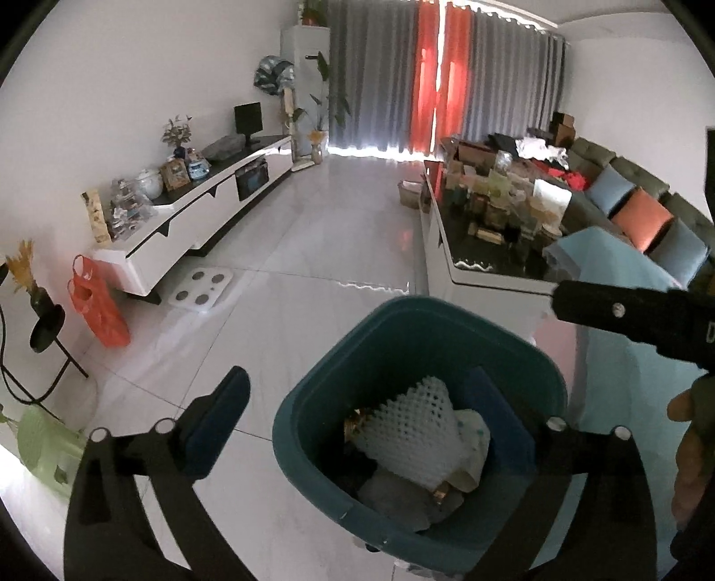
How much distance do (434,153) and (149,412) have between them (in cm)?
377.2

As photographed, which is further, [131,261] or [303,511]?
[131,261]

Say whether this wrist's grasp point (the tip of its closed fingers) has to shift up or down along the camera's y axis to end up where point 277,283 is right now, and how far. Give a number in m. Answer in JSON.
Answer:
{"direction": "up", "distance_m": 0.073}

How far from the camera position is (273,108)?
2.44m

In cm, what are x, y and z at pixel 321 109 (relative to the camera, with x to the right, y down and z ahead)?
(-45.7, -213.4, 272.5)

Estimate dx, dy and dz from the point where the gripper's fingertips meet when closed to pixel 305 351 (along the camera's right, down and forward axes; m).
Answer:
(-0.215, 0.204, 0.921)

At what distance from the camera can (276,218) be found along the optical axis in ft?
6.24

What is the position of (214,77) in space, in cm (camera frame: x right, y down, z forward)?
(-115.9, -169.3, 146.3)

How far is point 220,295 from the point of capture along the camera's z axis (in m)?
1.26

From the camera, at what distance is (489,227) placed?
38.01 inches

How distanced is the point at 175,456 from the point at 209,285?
146.9 centimetres

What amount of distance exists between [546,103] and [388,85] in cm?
214.6

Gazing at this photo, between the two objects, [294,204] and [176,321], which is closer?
[176,321]

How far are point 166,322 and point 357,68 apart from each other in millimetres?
3422

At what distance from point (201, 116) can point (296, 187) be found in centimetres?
110.7

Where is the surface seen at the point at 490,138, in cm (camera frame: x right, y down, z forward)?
(143.6, -167.3, 244.3)

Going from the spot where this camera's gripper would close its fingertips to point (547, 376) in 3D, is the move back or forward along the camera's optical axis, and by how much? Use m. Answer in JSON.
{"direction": "forward", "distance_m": 0.056}

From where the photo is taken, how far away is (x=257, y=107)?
82.11 inches

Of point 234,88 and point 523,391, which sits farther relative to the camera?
point 234,88

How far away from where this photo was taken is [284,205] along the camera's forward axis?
2.06 meters

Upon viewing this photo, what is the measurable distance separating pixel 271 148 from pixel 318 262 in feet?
4.50

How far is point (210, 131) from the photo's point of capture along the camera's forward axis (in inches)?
66.12

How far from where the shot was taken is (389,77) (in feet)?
8.69

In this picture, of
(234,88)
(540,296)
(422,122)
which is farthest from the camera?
(422,122)

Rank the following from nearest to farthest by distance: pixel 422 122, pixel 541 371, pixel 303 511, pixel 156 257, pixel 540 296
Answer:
1. pixel 541 371
2. pixel 303 511
3. pixel 540 296
4. pixel 156 257
5. pixel 422 122

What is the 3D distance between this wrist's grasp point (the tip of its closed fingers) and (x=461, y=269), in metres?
0.73

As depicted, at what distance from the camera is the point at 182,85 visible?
118.0cm
